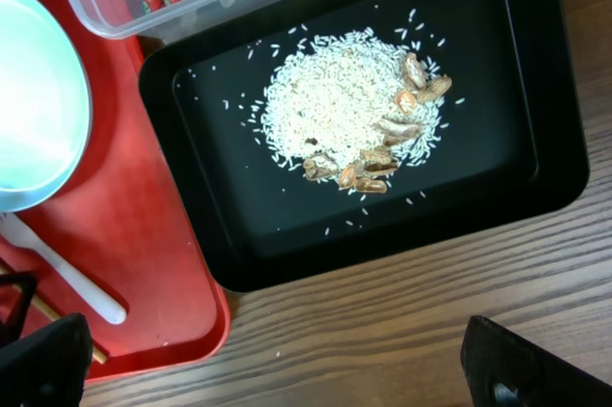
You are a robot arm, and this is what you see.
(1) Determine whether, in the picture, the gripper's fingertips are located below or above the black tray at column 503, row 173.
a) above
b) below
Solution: b)
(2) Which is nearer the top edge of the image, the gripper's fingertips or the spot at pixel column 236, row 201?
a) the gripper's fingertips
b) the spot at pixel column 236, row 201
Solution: b)
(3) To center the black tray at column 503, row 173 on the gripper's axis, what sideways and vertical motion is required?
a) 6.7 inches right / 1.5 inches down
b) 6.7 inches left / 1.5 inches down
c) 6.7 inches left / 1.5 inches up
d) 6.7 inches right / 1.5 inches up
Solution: a)
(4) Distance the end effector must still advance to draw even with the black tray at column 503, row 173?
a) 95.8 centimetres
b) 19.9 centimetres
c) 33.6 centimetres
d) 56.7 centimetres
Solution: b)
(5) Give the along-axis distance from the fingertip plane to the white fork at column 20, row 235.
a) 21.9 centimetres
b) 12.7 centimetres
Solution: a)
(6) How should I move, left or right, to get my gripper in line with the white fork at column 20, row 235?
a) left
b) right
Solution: a)
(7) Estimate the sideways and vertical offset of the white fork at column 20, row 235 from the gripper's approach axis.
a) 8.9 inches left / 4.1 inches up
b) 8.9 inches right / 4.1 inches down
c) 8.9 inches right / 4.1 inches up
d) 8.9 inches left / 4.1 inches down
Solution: d)
